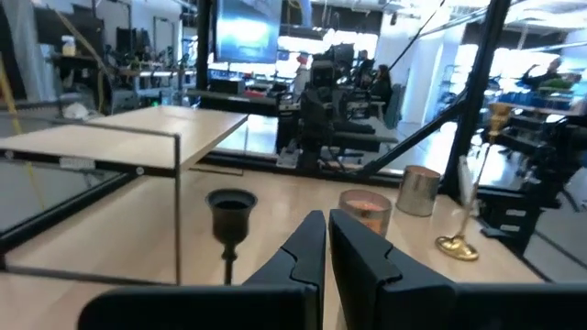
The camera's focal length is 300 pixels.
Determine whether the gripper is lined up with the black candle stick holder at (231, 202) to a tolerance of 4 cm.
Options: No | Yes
No
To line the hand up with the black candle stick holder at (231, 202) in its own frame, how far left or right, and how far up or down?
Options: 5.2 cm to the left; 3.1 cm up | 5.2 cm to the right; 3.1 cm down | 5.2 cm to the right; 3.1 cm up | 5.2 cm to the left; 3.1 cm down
5.2 cm to the left; 3.1 cm down
